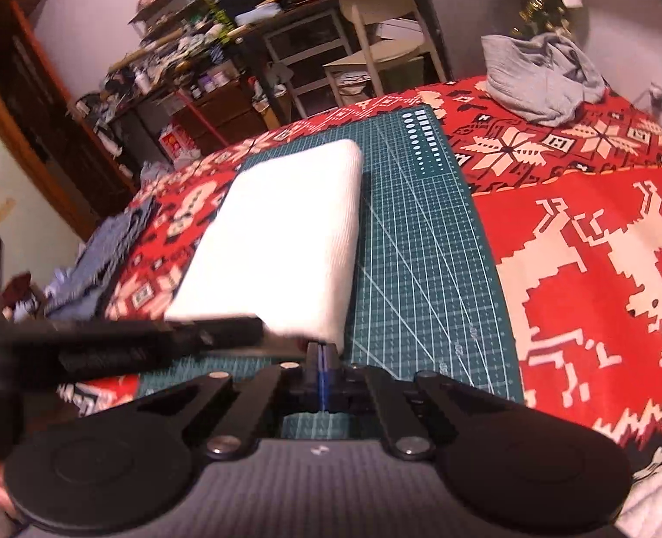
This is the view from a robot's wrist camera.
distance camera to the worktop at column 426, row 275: 21.6 centimeters
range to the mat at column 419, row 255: 23.0 centimeters
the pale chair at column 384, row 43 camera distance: 115.5 centimeters
